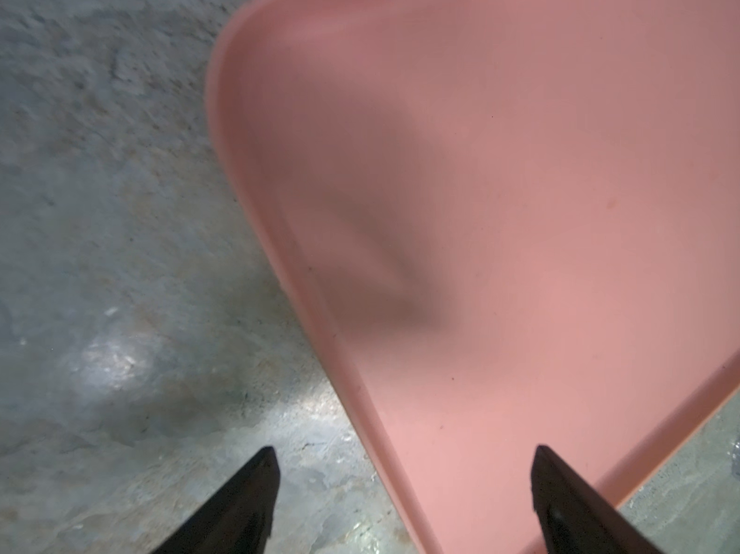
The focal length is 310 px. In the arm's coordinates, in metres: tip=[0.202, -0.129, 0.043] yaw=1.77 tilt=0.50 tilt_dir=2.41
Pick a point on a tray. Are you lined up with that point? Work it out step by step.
Tray: at (538, 184)
Where the gripper would land: (371, 397)
Offset right in the image ≈ 0.074 m
Offset up in the image ≈ 0.080 m
Image right, in the arm's axes = (cos(yaw), sin(yaw)) = (cos(1.77), sin(1.77)) = (-0.198, 0.980)
Image up, in the arm's axes = (-sin(yaw), cos(yaw)) = (-0.980, -0.198)
Move = offset right * image right + offset up * image up = 0.074 * (-0.198, 0.980) + 0.080 * (-0.980, -0.198) = (-0.093, 0.057) m
New position = tip + move = (0.202, -0.129) + (-0.093, 0.057) = (0.109, -0.072) m
Distance to move = sqrt((-0.093)^2 + 0.057^2) = 0.109 m
Lined up (within 0.02 m)? 0.109 >= 0.02, so no
